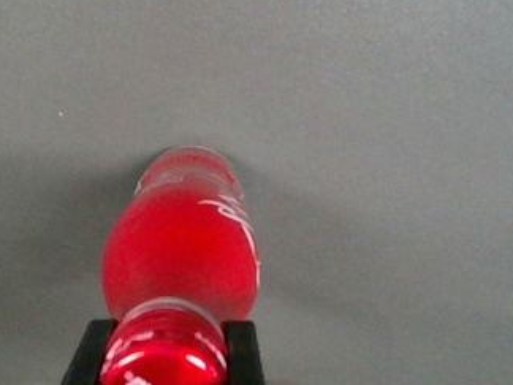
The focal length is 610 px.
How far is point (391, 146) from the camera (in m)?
0.31
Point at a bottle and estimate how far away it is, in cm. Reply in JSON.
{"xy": [182, 254], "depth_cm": 17.7}
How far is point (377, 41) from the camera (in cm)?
30.5
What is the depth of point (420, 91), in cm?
30.9
